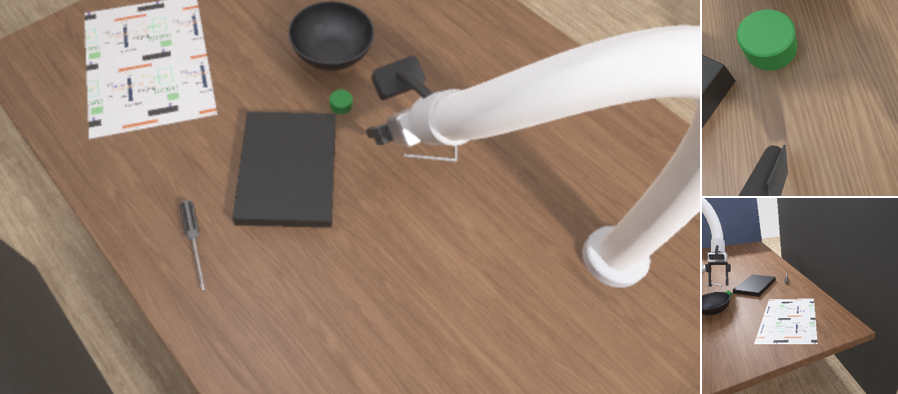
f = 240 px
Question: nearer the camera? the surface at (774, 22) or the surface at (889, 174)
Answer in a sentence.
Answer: Pretty sure it's the surface at (889, 174).

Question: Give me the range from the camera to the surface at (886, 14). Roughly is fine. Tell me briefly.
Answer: Around 7 in.

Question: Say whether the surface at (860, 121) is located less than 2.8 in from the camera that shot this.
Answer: Nope.

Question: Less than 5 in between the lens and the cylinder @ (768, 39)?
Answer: Nope.

